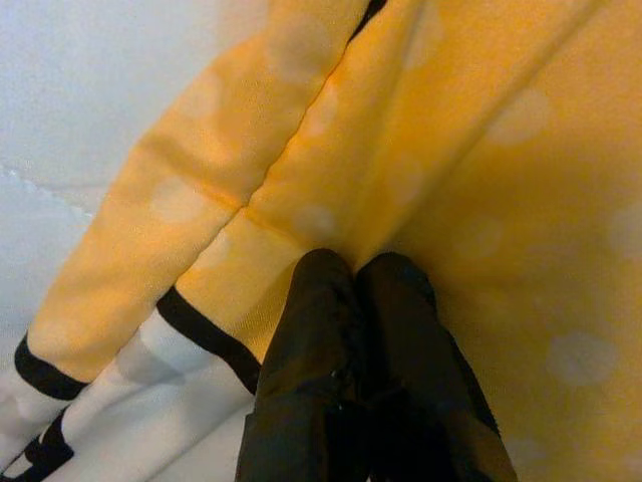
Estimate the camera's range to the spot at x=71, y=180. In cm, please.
10.5 cm
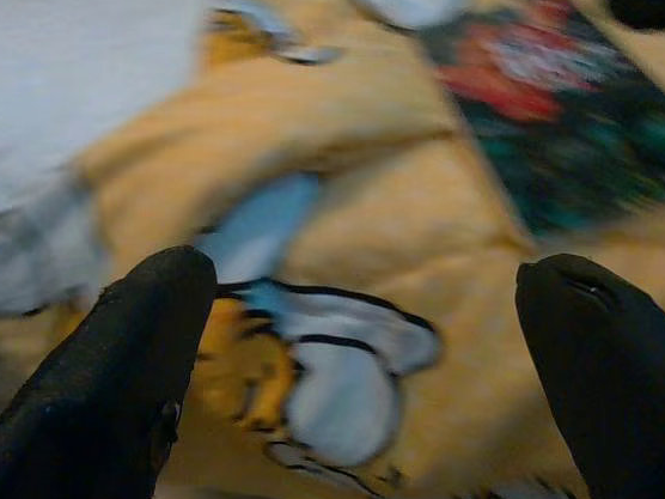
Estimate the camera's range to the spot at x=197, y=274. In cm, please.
9.2 cm
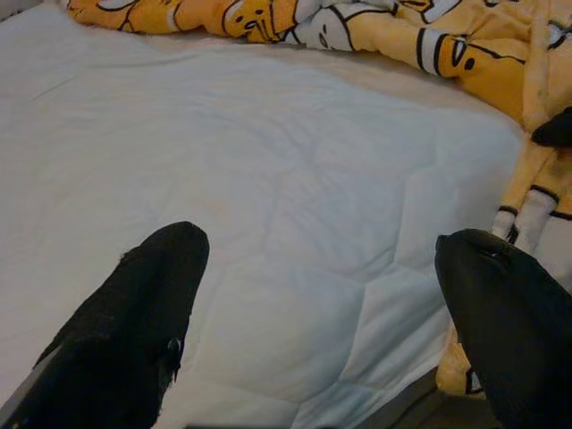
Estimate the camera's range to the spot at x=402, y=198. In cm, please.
34.0 cm
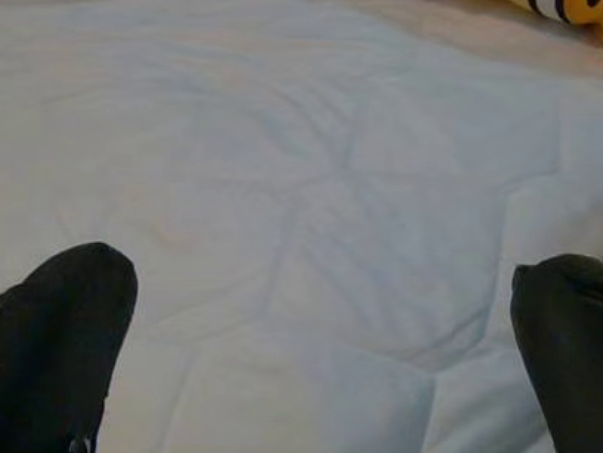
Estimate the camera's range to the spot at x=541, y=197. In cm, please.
34.7 cm
